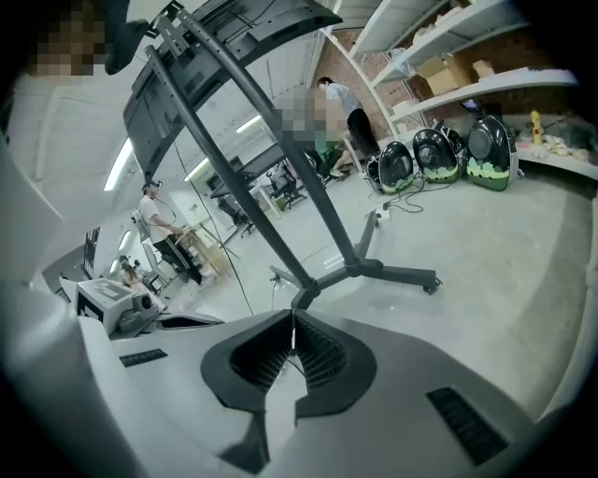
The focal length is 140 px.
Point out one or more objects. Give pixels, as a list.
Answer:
- person (158, 224)

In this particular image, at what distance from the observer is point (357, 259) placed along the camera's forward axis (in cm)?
49.5

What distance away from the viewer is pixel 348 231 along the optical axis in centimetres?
96.9

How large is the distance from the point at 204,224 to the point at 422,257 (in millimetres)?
2022

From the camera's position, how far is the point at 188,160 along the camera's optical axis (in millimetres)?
3096

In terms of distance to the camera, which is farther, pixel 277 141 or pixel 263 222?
pixel 263 222

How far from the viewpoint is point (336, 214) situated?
43.1 cm

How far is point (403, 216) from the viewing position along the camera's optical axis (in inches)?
29.41

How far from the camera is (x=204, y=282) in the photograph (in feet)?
6.25

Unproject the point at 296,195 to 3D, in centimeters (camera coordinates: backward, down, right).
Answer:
(-318.2, -105.7, 1.6)

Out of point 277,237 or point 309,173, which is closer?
point 309,173

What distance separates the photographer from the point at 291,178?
9.421 feet

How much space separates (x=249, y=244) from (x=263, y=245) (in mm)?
641

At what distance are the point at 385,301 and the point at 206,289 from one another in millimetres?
2050

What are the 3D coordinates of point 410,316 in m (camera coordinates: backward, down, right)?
(-0.342, 0.237, 0.359)

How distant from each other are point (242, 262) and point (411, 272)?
1771mm

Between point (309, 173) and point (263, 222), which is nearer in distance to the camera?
point (309, 173)

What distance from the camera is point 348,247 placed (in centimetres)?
47.4
